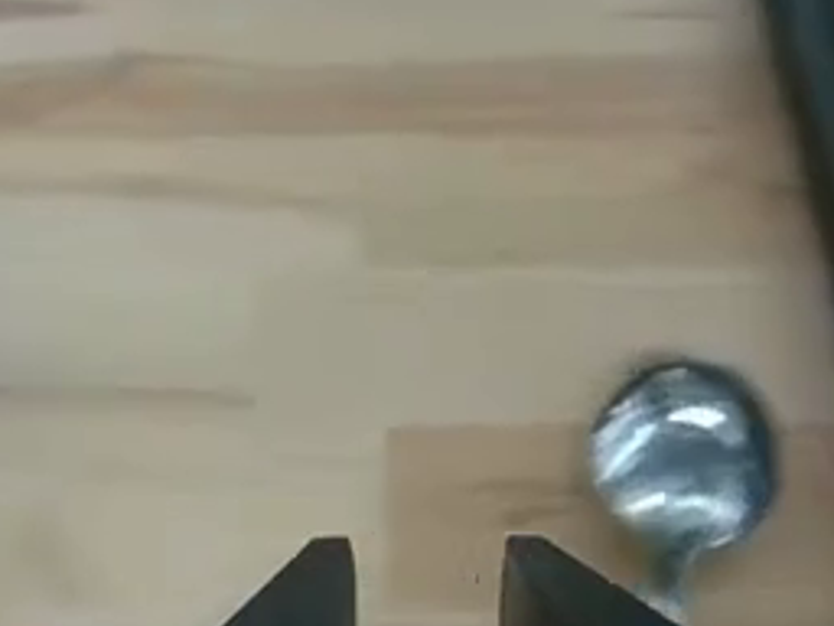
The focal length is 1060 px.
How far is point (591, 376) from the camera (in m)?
0.25
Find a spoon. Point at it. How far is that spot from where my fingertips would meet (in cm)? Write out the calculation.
Where the fingertips would meet: at (427, 575), depth ≈ 10.9 cm
Spoon: at (682, 454), depth ≈ 22.5 cm
Ahead = object depth − fingertip depth = 22.5 − 10.9 = 11.6 cm
Right of the fingertips ≈ 6.6 cm
Down from the fingertips ≈ -0.6 cm
Total distance = √(ahead² + right² + down²) = √(11.6² + 6.6² + (-0.6)²) = 13.4 cm
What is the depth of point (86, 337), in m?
0.26
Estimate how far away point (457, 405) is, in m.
0.24
